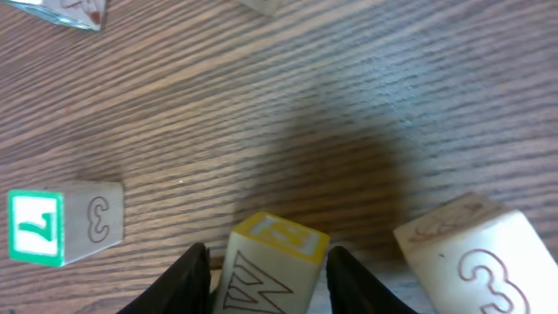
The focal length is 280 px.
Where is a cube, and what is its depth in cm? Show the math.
Pixel: (479, 258)
Opposite edges: (428, 294), (540, 239)
Size in pixels = √((540 − 428)² + (294 − 239)²) = 125 px
Actual size ≈ 3.0 cm
Depth = focal length × actual size / size in pixels = 280 × 3.0 / 125 = 6.7 cm
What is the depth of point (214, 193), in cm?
12.5
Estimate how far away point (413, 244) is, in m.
0.081
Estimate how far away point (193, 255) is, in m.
0.082
